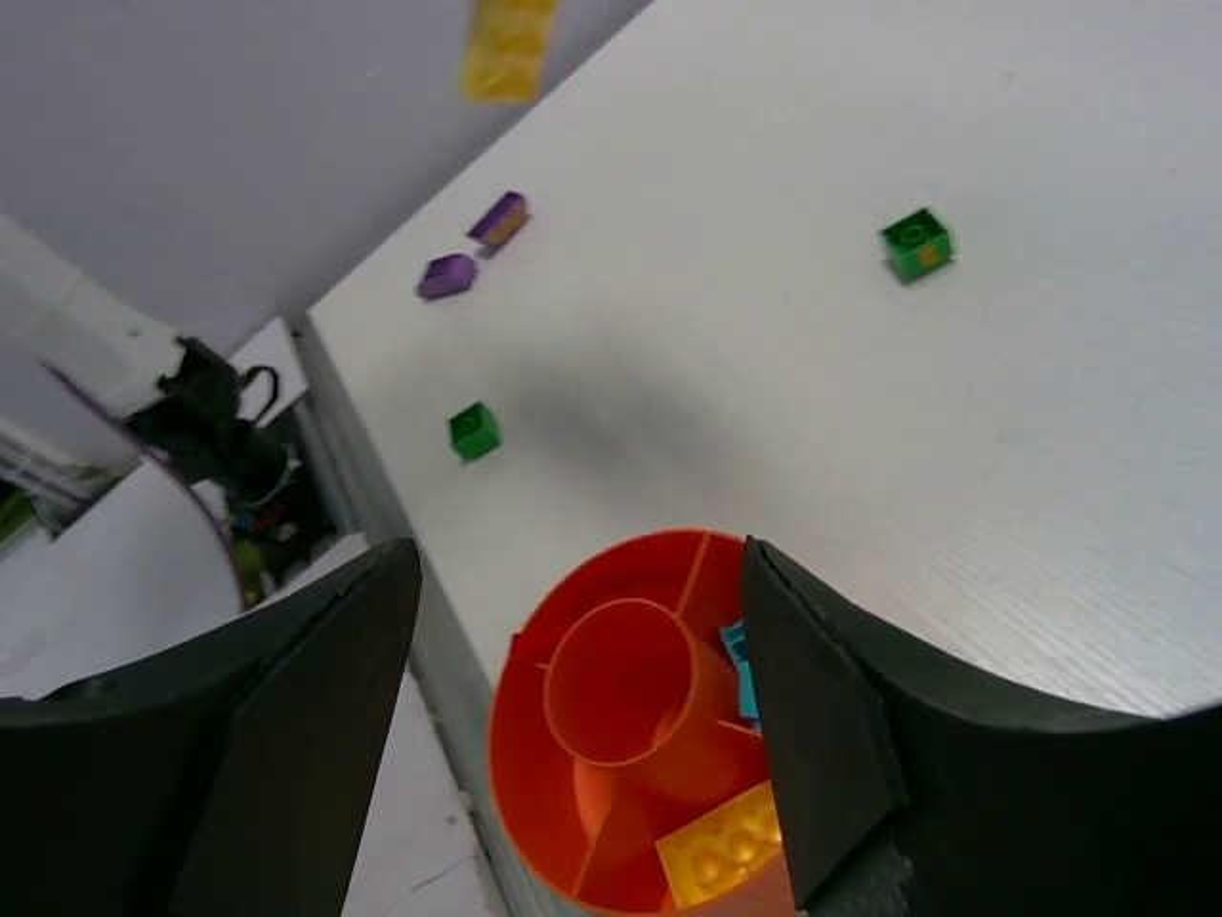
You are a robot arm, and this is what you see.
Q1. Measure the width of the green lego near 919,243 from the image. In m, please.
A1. 0.038 m

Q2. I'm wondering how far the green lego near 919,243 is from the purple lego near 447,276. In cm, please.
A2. 43.1 cm

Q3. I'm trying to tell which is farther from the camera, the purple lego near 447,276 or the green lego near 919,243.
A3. The purple lego

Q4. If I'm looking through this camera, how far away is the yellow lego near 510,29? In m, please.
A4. 0.274 m

